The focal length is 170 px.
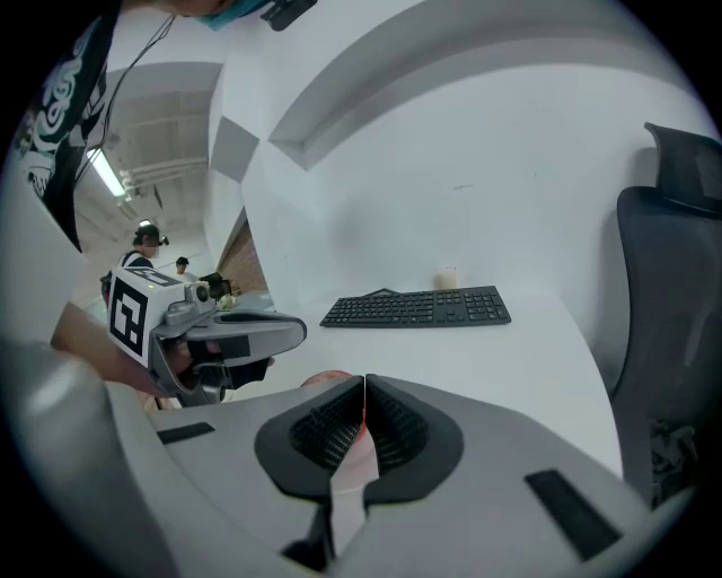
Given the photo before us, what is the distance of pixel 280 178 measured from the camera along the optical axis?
595 mm

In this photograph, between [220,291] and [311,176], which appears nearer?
[311,176]

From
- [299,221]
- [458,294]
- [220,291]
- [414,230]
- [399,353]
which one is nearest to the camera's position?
[399,353]

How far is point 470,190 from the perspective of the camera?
346 mm

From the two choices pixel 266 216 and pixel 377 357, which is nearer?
pixel 377 357

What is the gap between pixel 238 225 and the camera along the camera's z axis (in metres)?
1.370

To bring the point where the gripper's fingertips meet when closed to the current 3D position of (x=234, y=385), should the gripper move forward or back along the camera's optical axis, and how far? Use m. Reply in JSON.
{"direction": "forward", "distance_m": 0.038}

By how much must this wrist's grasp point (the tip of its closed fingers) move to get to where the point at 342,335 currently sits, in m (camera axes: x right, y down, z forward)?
(-0.044, 0.059, 0.300)

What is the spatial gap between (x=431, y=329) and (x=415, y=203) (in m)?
0.349

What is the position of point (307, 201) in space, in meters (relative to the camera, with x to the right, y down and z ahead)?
(-0.249, -0.394, 0.690)

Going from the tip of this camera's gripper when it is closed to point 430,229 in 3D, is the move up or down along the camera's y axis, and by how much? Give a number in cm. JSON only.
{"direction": "up", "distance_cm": 22.4}

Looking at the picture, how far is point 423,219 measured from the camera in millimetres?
453

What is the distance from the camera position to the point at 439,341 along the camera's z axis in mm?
295

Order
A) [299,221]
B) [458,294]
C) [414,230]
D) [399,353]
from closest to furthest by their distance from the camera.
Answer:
[399,353] → [458,294] → [414,230] → [299,221]

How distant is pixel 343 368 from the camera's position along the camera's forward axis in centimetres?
29.8

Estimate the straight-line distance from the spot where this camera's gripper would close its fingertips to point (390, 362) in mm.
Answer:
199

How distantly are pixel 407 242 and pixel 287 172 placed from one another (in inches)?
23.40

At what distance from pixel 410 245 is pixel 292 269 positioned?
466mm

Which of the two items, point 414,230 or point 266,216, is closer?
point 414,230

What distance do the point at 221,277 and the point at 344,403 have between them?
10.992 ft

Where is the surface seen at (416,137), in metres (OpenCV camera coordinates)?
(0.147, -0.421, 0.365)

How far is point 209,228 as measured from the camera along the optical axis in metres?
2.803

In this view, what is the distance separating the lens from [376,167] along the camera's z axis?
475 mm

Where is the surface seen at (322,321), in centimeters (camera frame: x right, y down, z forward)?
(-11.7, 8.8, 47.0)

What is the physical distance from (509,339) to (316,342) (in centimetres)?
40.9

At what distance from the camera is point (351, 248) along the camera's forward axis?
0.670 meters

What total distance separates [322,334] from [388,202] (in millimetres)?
441
